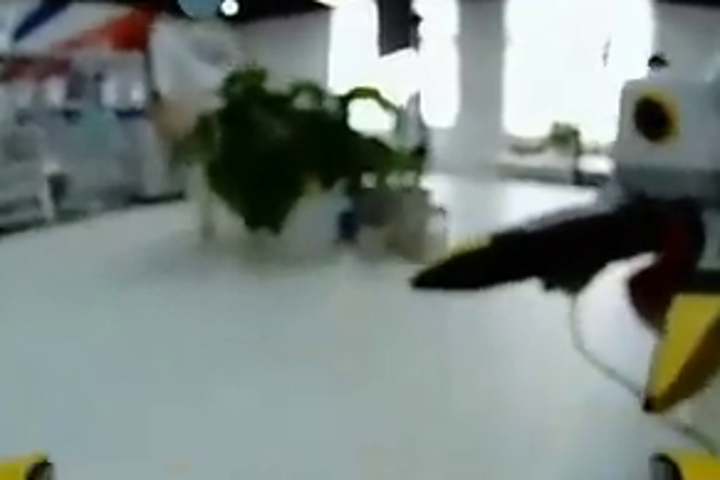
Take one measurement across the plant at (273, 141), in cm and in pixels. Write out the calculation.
Physical size ~ 29.7 cm
Endpoints: (207, 176), (374, 90)
Size in the image = sqrt((374 - 207)**2 + (176 - 90)**2) = 188 px
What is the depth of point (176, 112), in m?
1.429
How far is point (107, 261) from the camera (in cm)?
81.5
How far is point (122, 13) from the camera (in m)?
5.301
